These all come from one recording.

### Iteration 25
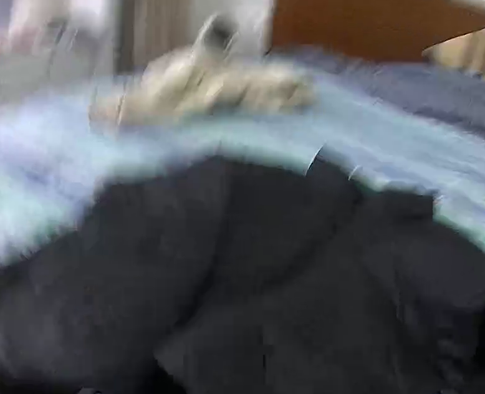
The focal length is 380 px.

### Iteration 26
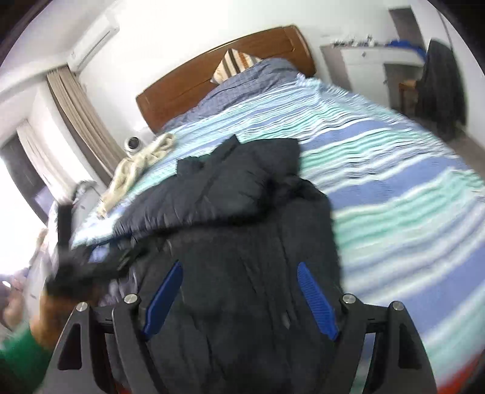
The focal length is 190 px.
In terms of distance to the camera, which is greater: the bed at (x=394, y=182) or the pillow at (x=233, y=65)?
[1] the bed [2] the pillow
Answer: [2]
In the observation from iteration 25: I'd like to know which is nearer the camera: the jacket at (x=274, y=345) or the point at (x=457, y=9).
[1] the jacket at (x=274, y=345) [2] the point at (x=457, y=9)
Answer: [1]
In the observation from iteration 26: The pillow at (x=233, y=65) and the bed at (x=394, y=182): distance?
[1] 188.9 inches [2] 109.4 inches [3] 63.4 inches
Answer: [3]
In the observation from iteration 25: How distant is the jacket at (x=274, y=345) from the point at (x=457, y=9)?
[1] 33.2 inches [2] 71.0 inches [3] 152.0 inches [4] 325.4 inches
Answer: [2]
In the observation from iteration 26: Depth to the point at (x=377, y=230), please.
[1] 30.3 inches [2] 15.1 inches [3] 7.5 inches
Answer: [3]
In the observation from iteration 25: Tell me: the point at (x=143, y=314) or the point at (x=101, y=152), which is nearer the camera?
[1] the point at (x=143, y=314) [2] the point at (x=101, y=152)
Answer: [1]
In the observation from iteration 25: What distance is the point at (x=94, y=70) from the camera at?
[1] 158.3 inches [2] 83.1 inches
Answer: [2]
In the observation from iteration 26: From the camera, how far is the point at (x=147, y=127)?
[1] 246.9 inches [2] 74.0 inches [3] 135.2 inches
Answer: [2]
